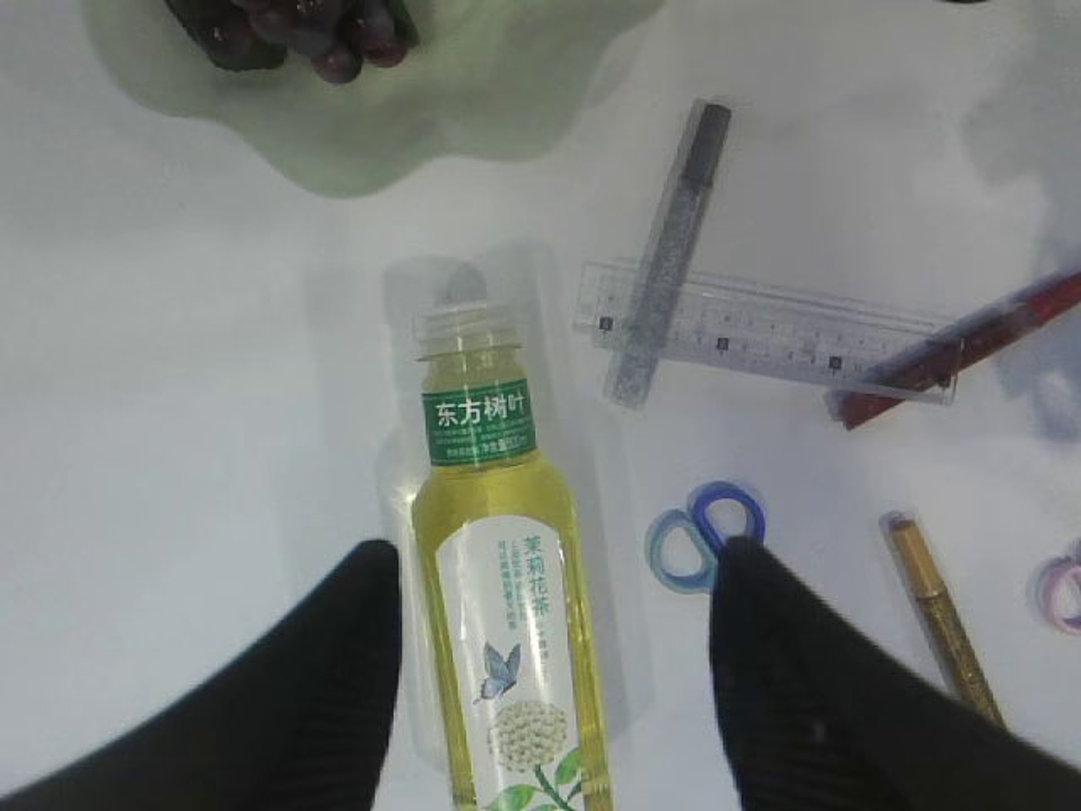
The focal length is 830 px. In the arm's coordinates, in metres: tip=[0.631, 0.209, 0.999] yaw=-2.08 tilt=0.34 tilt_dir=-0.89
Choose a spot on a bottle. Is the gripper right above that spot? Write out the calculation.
Bottle: at (494, 507)
Spot straight below the gripper: (483, 441)
Offset right in the image ≈ 0.003 m
Offset up in the image ≈ -0.022 m
Image right, in the arm's axes = (cos(yaw), sin(yaw)) = (cos(-2.08), sin(-2.08)) = (-0.487, -0.873)
Image up, in the arm's axes = (-sin(yaw), cos(yaw)) = (0.873, -0.487)
Move = offset right × image right + offset up × image up = 0.003 × (-0.487, -0.873) + (-0.022) × (0.873, -0.487) = (-0.021, 0.008) m
Target = tip + move = (0.631, 0.209) + (-0.021, 0.008) = (0.610, 0.217) m
Distance to move = √((-0.021)² + 0.008²) = 0.022 m
Lined up (within 0.02 m)? 0.022 ≥ 0.02, so no
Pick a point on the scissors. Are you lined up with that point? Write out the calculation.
Scissors: at (696, 522)
Spot straight below the gripper: (483, 441)
Offset right in the image ≈ 0.094 m
Offset up in the image ≈ -0.041 m
Image right, in the arm's axes = (cos(yaw), sin(yaw)) = (cos(-2.08), sin(-2.08)) = (-0.487, -0.873)
Image up, in the arm's axes = (-sin(yaw), cos(yaw)) = (0.873, -0.487)
Move = offset right × image right + offset up × image up = 0.094 × (-0.487, -0.873) + (-0.041) × (0.873, -0.487) = (-0.082, -0.062) m
Target = tip + move = (0.631, 0.209) + (-0.082, -0.062) = (0.549, 0.147) m
Distance to move = √((-0.082)² + (-0.062)²) = 0.103 m
Lined up (within 0.02 m)? 0.103 ≥ 0.02, so no
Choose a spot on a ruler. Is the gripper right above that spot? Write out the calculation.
Ruler: at (740, 325)
Spot straight below the gripper: (483, 441)
Offset right in the image ≈ 0.112 m
Offset up in the image ≈ 0.044 m
Image right, in the arm's axes = (cos(yaw), sin(yaw)) = (cos(-2.08), sin(-2.08)) = (-0.487, -0.873)
Image up, in the arm's axes = (-sin(yaw), cos(yaw)) = (0.873, -0.487)
Move = offset right × image right + offset up × image up = 0.112 × (-0.487, -0.873) + 0.044 × (0.873, -0.487) = (-0.016, -0.119) m
Target = tip + move = (0.631, 0.209) + (-0.016, -0.119) = (0.615, 0.090) m
Distance to move = √((-0.016)² + (-0.119)²) = 0.120 m
Lined up (within 0.02 m)? 0.120 ≥ 0.02, so no
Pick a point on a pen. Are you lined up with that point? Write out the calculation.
Pen: at (951, 642)
Spot straight below the gripper: (483, 441)
Offset right in the image ≈ 0.208 m
Offset up in the image ≈ -0.094 m
Image right, in the arm's axes = (cos(yaw), sin(yaw)) = (cos(-2.08), sin(-2.08)) = (-0.487, -0.873)
Image up, in the arm's axes = (-sin(yaw), cos(yaw)) = (0.873, -0.487)
Move = offset right × image right + offset up × image up = 0.208 × (-0.487, -0.873) + (-0.094) × (0.873, -0.487) = (-0.183, -0.136) m
Target = tip + move = (0.631, 0.209) + (-0.183, -0.136) = (0.448, 0.073) m
Distance to move = √((-0.183)² + (-0.136)²) = 0.228 m
Lined up (within 0.02 m)? 0.228 ≥ 0.02, so no
